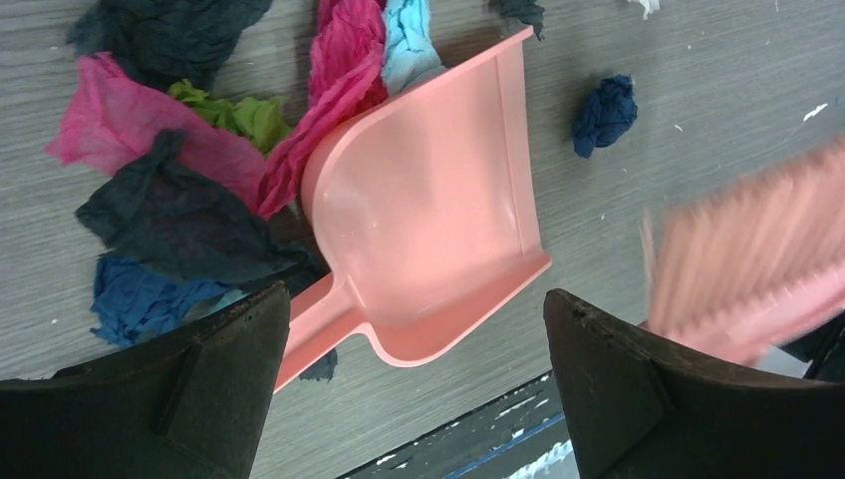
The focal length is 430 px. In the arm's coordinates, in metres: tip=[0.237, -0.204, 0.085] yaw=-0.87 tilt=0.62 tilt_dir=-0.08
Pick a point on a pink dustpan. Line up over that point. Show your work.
Pink dustpan: at (428, 200)
Where the gripper would land: (352, 224)
Gap right in the image ≈ 0.041 m
Gap up in the image ≈ 0.006 m
Image right, in the arm's axes = (cos(yaw), sin(yaw)) = (cos(-0.87), sin(-0.87)) = (0.645, -0.764)
Image up, in the arm's axes = (-sin(yaw), cos(yaw)) = (0.764, 0.645)
Move = gap right × image right + gap up × image up = 0.041 × (0.645, -0.764) + 0.006 × (0.764, 0.645) = (0.031, -0.027) m
Goal = tip + move = (0.237, -0.204) + (0.031, -0.027) = (0.268, -0.231) m
Length of the move = √(0.031² + (-0.027)²) = 0.041 m
Already lined up (within 0.02 m)? 0.041 ≥ 0.02, so no
